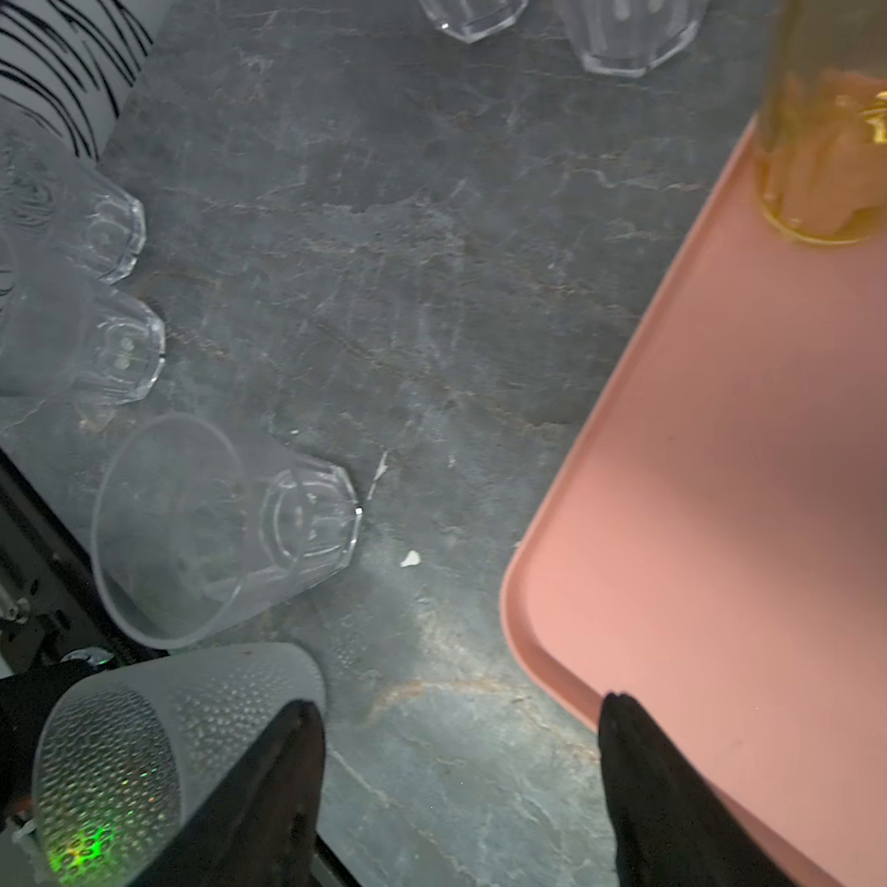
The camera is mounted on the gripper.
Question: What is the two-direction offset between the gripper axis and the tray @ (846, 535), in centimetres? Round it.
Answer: Go 15 centimetres to the right and 3 centimetres down.

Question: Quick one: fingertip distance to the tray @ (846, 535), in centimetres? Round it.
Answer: 18 centimetres away.

